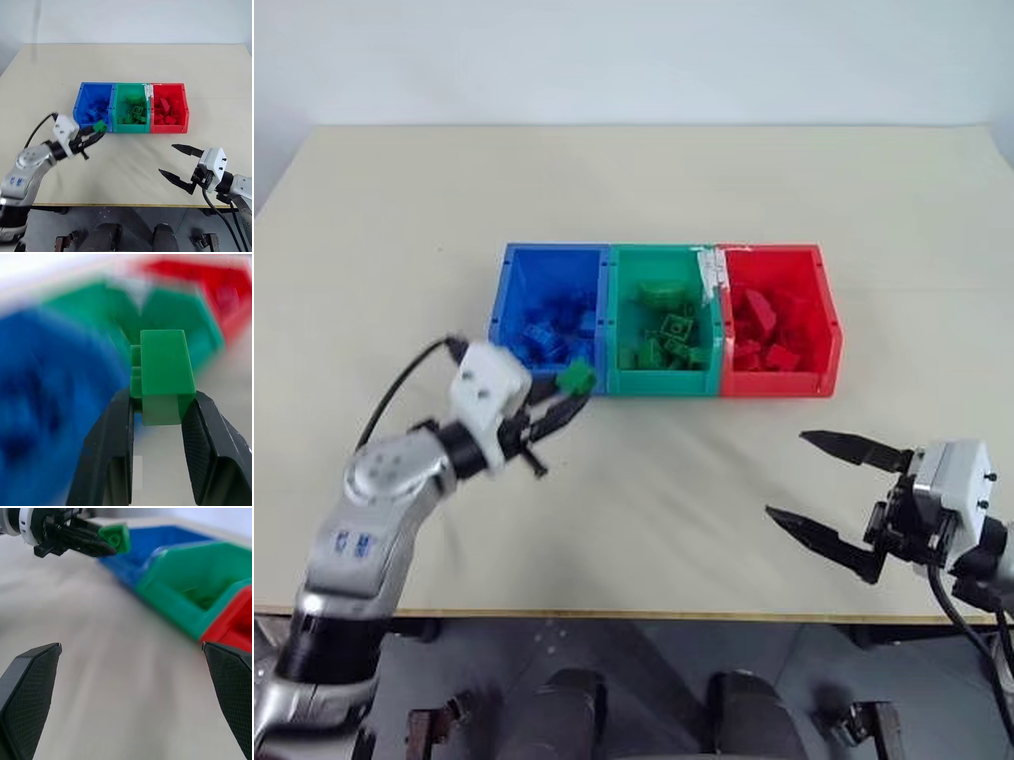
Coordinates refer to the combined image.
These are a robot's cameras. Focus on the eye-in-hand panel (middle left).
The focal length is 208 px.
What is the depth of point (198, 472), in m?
0.068
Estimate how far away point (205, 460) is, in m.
0.061
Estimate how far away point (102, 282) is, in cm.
25.4
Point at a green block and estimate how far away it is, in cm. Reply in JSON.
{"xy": [162, 375], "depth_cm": 7.9}
